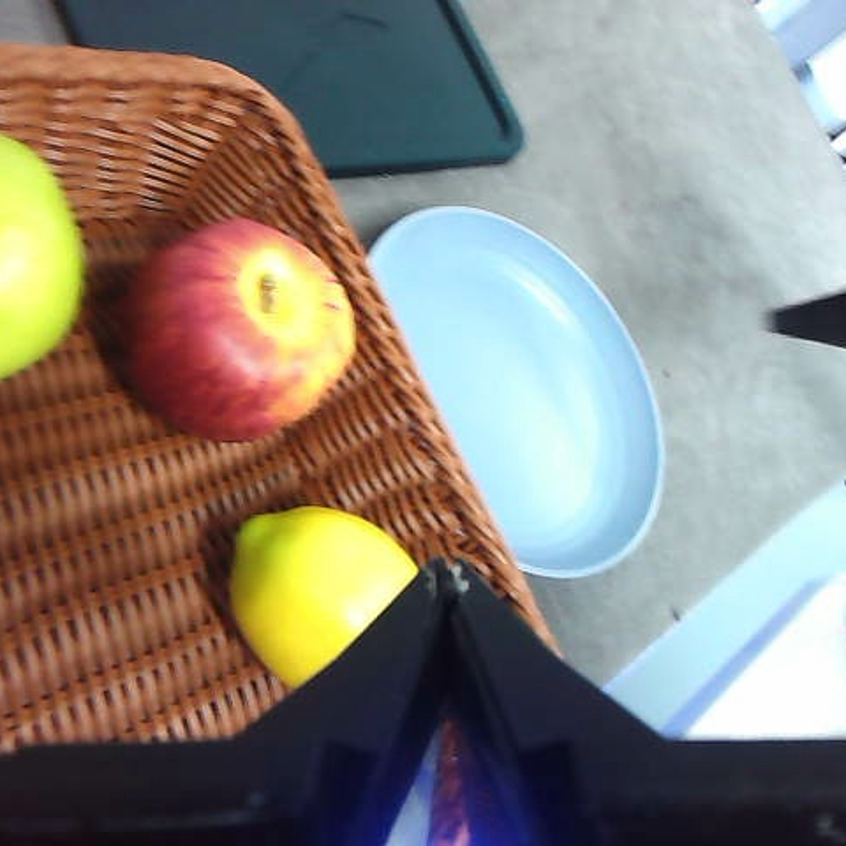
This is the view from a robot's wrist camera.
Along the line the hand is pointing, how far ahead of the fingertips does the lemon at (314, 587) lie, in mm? Looks like 103 mm.
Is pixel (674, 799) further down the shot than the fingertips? Yes.
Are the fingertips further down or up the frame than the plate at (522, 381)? In the frame, the fingertips appear further down.
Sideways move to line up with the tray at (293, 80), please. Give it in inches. Should be 3 in to the left.
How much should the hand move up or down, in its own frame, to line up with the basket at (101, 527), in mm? You'd move 55 mm down.
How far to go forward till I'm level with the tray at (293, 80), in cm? 33 cm.
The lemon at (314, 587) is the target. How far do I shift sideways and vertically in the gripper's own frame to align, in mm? Shift 42 mm to the left and 65 mm down.
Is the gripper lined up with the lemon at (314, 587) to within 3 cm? no
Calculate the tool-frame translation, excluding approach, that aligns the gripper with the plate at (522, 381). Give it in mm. The in-plane displacement from the gripper axis to the plate at (522, 381) amounts to 42 mm to the right and 60 mm down.
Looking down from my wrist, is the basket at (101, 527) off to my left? yes
